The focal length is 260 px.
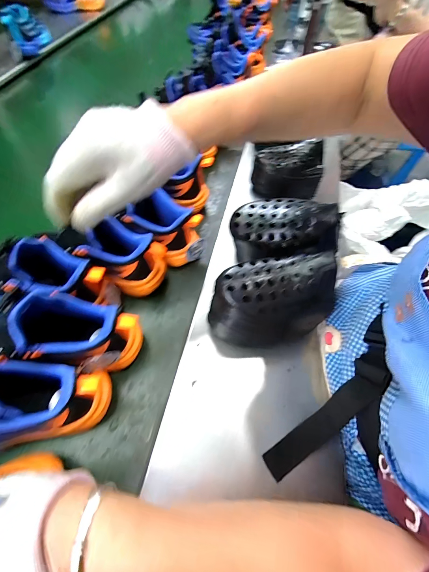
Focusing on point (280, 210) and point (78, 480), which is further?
point (280, 210)

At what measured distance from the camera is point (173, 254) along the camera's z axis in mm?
461

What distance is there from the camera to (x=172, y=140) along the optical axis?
20.3 cm

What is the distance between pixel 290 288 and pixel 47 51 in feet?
4.41

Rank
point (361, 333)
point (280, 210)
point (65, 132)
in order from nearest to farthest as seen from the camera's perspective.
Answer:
point (361, 333) < point (280, 210) < point (65, 132)

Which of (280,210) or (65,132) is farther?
(65,132)

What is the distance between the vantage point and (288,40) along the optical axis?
117.1cm

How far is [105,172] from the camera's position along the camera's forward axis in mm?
212

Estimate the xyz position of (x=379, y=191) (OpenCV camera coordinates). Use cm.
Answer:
(52.1, -29.7, 81.5)

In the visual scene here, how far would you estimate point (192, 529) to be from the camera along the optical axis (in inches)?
7.36

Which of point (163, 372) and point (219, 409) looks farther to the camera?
point (163, 372)

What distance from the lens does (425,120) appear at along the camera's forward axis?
0.21m

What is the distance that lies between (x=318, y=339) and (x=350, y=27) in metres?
1.59

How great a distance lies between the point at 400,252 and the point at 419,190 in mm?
202

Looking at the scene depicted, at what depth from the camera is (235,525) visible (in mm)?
193

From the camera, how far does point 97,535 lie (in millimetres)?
171

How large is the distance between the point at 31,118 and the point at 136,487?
1.29 m

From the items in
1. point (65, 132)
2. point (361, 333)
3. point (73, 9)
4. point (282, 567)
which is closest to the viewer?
point (282, 567)

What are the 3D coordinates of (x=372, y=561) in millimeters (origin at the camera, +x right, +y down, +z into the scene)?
(106, 186, 174)

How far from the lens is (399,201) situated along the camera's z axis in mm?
822

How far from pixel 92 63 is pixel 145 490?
1.84 metres

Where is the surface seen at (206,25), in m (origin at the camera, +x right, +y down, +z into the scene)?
(-0.035, -1.129, 1.123)

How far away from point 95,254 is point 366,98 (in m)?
0.37
